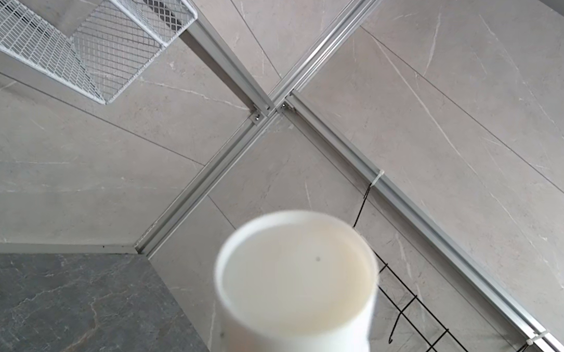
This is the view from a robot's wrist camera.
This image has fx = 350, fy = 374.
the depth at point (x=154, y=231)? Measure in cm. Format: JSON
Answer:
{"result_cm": 81.7}
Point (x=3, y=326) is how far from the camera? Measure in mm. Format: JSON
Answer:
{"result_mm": 430}
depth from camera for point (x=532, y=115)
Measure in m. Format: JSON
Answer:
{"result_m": 0.651}
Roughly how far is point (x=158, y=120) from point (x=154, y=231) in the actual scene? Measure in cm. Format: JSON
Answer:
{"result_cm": 30.6}
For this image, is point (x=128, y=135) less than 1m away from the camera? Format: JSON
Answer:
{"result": true}
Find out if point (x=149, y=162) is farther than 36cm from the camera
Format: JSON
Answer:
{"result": true}
